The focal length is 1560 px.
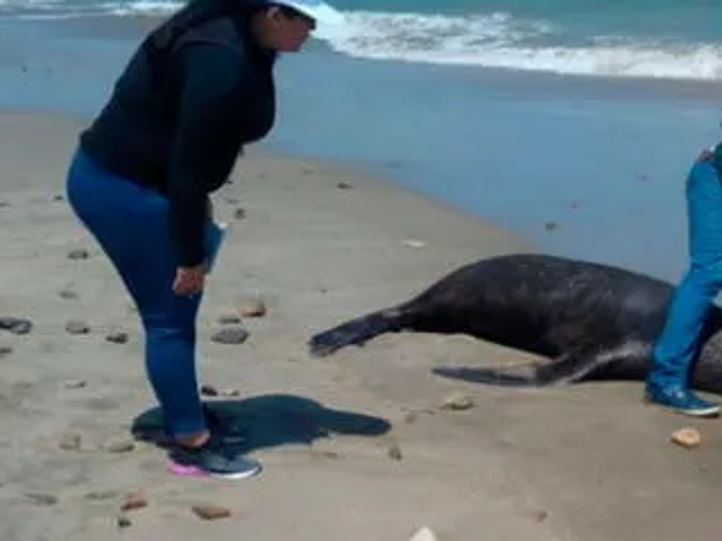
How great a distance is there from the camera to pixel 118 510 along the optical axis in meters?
4.89

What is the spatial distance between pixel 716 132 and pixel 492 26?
63.0ft

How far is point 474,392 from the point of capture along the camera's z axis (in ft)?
21.2

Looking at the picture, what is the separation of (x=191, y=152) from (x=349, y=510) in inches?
47.4

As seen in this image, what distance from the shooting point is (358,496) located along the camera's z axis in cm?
500

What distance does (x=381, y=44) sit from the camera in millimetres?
27819

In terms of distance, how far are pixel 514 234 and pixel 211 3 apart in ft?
16.0

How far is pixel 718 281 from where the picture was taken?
636 centimetres

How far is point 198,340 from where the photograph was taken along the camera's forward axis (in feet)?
23.1

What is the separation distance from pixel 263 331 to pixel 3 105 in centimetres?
1183

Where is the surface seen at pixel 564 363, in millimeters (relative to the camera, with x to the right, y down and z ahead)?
(892, 407, 6812)

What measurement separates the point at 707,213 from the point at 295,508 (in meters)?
2.35

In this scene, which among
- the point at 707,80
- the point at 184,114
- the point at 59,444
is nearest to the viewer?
the point at 184,114

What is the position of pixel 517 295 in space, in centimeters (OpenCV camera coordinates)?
(75, 12, 748)

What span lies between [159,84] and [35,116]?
12277 mm

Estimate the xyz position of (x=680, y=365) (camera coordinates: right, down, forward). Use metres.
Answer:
(1.31, 0.39, 6.33)

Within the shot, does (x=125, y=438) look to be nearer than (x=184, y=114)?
No

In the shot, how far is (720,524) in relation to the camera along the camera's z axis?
4843mm

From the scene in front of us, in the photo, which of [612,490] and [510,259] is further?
[510,259]

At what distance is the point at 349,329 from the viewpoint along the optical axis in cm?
721

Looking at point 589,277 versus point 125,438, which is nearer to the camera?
point 125,438

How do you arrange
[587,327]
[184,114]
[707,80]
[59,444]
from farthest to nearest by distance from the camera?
[707,80], [587,327], [59,444], [184,114]

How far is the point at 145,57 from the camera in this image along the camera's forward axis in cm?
485
